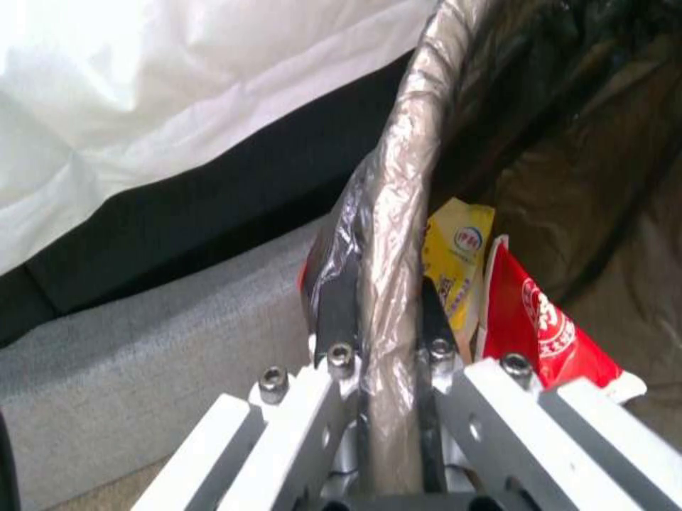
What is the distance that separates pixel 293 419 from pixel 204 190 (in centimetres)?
25.5

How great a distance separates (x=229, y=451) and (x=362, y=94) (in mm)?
279

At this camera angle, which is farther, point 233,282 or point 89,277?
point 233,282

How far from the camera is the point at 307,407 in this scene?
85 millimetres

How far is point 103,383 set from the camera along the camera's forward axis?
1.096ft

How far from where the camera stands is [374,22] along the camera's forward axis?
9.52 inches

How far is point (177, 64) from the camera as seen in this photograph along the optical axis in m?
0.190

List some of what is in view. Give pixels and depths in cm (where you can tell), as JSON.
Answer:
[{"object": "yellow wrapper", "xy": [455, 256]}, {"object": "red-and-white wrapper", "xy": [540, 320], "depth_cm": 17.0}]

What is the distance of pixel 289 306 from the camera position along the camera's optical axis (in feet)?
1.251

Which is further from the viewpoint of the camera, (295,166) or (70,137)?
(295,166)

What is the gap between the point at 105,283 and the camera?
0.315 m

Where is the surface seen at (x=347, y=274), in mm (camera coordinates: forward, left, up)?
(126, -2, -4)

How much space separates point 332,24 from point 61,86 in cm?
15.3

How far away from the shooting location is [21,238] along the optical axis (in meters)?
0.208

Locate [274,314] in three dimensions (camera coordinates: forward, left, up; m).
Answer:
(0.378, 0.072, -0.044)

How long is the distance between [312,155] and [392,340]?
0.261 metres

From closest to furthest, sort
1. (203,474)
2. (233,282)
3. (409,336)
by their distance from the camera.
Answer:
(203,474)
(409,336)
(233,282)

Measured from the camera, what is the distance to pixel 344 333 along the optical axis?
0.111m
